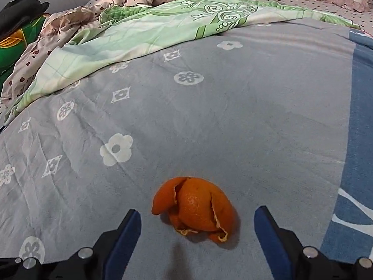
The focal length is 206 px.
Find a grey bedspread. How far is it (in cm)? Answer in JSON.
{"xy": [230, 119], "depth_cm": 21.6}
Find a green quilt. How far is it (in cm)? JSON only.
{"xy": [163, 22], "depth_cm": 46.6}
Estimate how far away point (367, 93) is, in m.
0.19
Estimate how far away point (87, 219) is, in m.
0.18
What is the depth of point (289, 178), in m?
0.16
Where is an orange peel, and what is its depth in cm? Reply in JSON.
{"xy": [195, 210], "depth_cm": 13.6}
